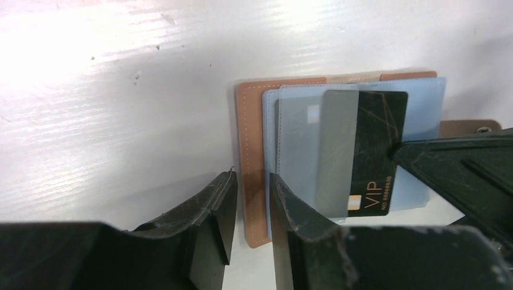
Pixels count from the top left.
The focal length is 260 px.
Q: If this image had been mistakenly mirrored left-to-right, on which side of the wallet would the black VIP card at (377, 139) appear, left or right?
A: Left.
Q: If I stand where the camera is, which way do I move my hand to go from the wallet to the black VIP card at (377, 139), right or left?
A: Right.
